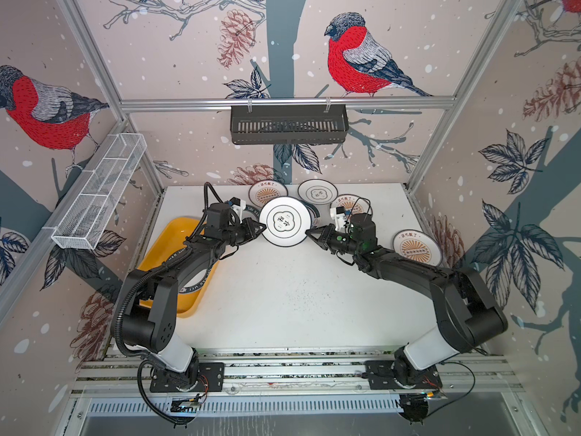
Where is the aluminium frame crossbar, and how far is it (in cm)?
(246, 103), 91.1 cm
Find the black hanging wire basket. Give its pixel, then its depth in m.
(250, 124), 0.952 m
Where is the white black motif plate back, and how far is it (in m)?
(314, 191), 1.199 m
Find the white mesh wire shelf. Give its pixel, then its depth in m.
(85, 220), 0.719 m
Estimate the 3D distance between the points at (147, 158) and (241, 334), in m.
0.81
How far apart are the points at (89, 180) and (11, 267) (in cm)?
28.6
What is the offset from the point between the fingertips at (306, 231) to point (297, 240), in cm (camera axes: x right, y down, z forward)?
-2.9, 2.8, -0.9
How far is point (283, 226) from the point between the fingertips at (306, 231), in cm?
7.9
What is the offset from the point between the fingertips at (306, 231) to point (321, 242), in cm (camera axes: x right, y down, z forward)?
3.5, 2.4, -8.8
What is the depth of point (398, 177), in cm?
123.2
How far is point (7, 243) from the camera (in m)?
0.57
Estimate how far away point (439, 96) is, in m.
0.94
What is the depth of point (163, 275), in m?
0.50
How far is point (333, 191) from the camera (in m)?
1.19
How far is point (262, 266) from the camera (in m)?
0.97
